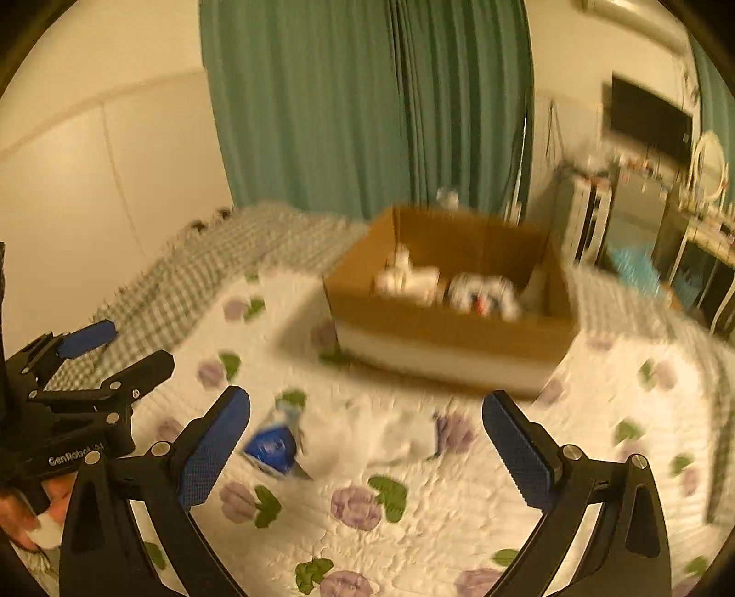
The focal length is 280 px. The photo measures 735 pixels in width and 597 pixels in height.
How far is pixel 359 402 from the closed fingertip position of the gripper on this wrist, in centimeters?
13.0

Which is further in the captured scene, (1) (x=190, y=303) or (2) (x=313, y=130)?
(2) (x=313, y=130)

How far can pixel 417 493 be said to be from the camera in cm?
20.8

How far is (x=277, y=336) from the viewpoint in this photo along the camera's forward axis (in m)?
0.357

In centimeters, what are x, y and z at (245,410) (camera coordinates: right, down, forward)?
(-4.8, 4.1, 10.1)

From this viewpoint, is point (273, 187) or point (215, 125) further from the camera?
point (273, 187)

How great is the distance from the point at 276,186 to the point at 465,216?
89.3cm

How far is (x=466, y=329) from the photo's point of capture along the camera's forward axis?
0.206 metres

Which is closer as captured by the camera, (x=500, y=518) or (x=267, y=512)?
(x=500, y=518)

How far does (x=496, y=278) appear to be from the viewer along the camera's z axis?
1.184 feet

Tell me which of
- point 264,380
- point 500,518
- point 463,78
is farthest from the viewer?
point 463,78

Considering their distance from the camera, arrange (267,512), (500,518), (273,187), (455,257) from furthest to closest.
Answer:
(273,187) > (455,257) > (267,512) > (500,518)

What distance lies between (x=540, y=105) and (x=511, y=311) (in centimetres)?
190.9

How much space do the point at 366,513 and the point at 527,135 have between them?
6.952ft

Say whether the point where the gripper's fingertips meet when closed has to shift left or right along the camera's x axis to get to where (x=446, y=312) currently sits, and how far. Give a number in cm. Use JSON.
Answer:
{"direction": "right", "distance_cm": 5.7}

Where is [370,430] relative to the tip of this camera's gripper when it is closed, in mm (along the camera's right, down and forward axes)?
(2, 67, 94)

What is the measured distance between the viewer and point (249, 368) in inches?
12.96

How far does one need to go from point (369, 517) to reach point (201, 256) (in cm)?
50.6

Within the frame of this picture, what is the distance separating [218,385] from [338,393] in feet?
0.516

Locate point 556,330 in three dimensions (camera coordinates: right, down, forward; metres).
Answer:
(0.140, 0.017, 0.175)

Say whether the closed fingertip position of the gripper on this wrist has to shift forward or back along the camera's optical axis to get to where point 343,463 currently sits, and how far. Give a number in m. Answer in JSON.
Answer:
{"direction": "forward", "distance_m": 0.071}

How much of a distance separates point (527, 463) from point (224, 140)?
0.942 meters

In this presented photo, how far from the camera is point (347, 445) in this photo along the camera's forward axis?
8.04 inches

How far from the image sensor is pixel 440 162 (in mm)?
1875

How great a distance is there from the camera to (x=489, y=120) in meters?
1.505

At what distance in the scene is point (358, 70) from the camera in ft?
3.669

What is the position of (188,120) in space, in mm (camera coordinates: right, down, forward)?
(-479, -502, 520)
